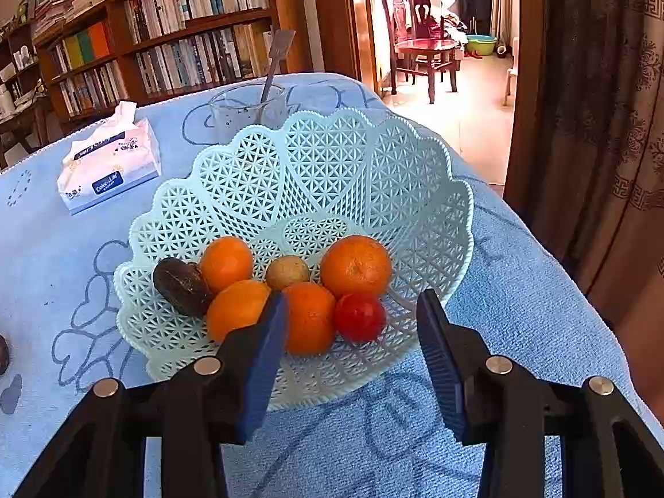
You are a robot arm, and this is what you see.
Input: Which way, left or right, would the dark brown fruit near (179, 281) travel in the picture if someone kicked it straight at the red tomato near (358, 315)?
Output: Right
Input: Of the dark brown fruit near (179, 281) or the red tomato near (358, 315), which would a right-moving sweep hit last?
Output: The red tomato
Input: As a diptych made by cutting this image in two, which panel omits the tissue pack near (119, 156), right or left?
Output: Right
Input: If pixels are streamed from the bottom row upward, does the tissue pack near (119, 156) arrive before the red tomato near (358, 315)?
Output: No
